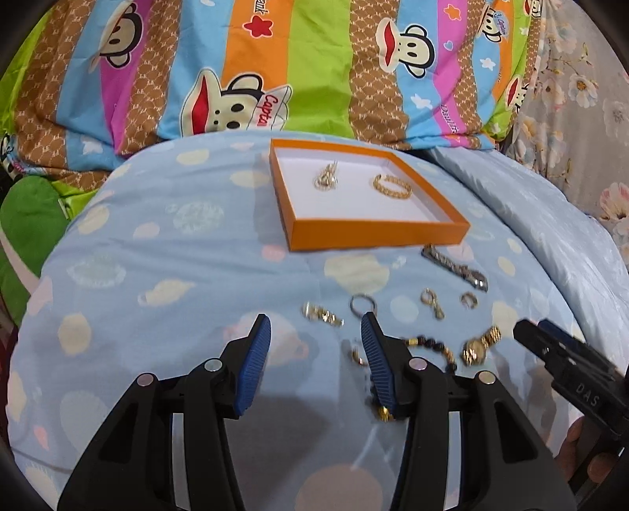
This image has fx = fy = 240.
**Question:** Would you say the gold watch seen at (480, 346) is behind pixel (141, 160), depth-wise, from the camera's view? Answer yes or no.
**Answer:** No

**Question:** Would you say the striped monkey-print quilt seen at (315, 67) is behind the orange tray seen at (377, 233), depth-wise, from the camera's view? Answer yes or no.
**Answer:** Yes

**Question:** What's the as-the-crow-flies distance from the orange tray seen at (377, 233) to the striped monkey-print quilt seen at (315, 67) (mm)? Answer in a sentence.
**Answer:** A string stretched from the orange tray seen at (377, 233) to the striped monkey-print quilt seen at (315, 67) would measure 424 millimetres.

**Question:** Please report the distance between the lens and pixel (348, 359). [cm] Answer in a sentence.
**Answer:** In camera coordinates, pixel (348, 359) has a depth of 14.2 centimetres.

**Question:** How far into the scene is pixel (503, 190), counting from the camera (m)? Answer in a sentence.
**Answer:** Looking through the camera, pixel (503, 190) is about 0.382 metres away.

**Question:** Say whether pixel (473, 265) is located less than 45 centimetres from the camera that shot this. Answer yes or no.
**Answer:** Yes

